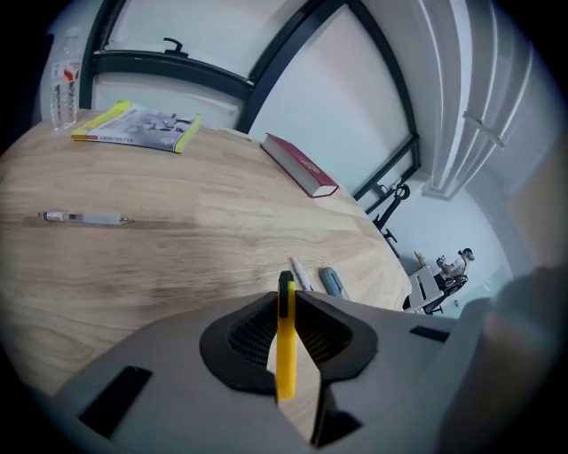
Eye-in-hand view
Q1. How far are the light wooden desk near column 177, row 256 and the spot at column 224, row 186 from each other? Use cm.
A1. 14 centimetres or so.

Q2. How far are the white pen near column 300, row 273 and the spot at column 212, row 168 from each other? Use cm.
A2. 23 centimetres or so.

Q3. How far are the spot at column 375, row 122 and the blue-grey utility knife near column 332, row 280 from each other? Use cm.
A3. 147 centimetres or so.

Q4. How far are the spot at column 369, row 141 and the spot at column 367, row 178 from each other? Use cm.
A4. 62 centimetres or so.

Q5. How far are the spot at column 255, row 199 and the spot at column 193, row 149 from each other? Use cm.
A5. 18 centimetres or so.

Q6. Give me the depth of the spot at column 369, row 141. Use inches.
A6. That's 42 inches.

